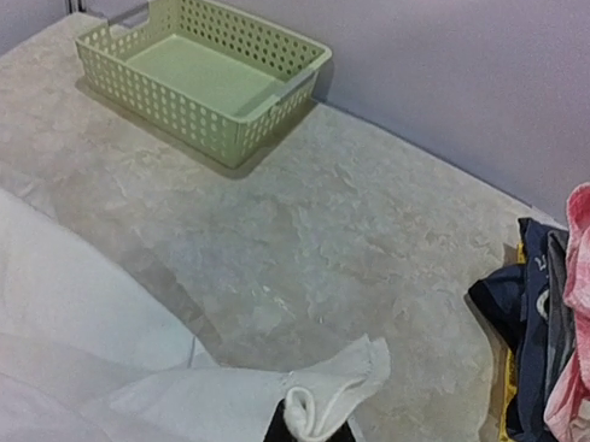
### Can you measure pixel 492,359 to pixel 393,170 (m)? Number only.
0.265

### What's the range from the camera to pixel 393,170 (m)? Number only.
0.519

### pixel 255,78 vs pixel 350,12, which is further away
pixel 255,78

